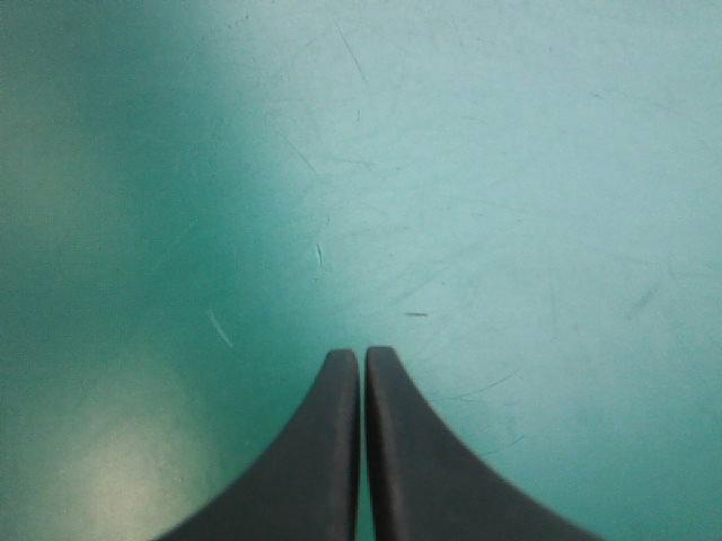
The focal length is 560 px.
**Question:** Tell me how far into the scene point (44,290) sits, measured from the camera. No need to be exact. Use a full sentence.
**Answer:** The depth of point (44,290) is 242 mm.

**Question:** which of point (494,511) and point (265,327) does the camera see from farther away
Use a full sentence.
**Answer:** For point (494,511) versus point (265,327), the deeper object is point (265,327).

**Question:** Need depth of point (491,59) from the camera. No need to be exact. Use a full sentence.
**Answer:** From where the picture was taken, point (491,59) is about 267 mm away.

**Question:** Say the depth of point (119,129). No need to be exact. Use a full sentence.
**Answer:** The camera depth at point (119,129) is 260 mm.

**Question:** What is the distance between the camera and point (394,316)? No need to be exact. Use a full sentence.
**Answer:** Point (394,316) appears at a camera distance of 237 mm.

